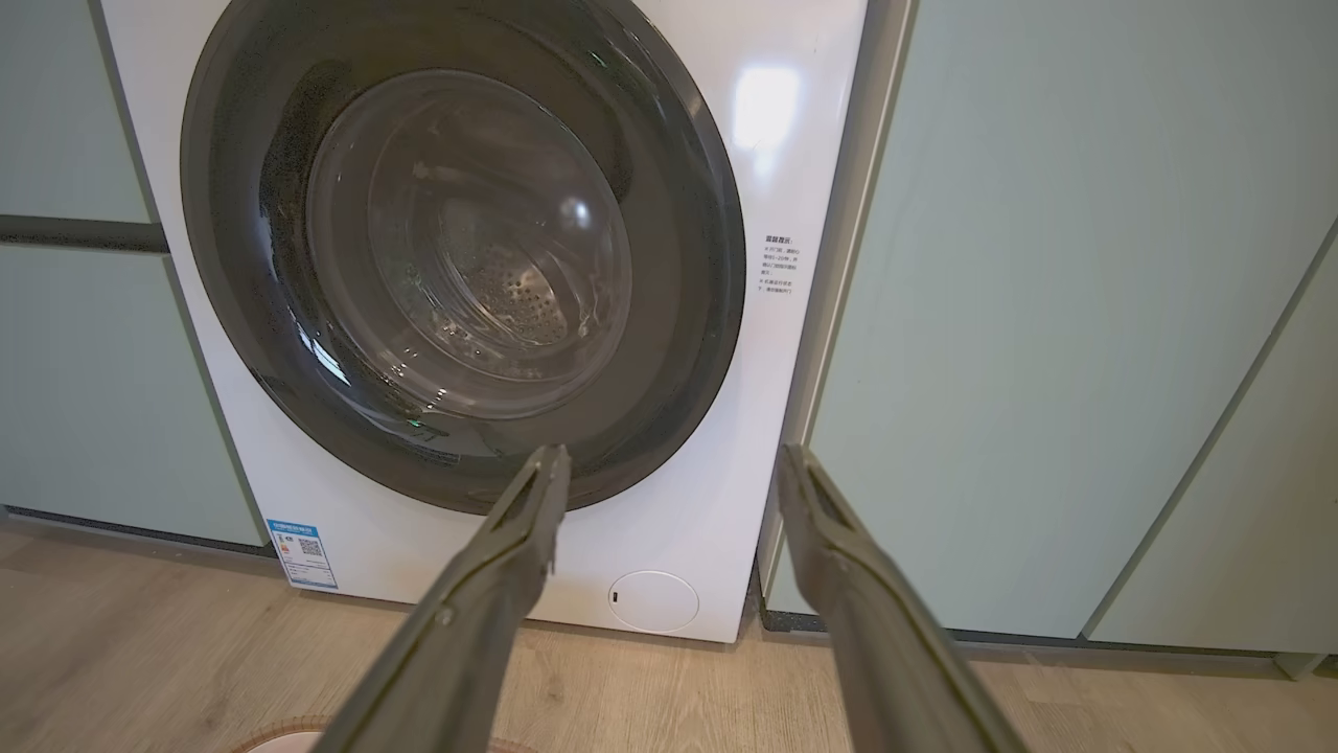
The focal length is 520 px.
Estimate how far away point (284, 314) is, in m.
0.487
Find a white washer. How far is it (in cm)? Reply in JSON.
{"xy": [624, 310], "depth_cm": 47.0}
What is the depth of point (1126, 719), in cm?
63.0
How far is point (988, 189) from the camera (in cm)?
43.3
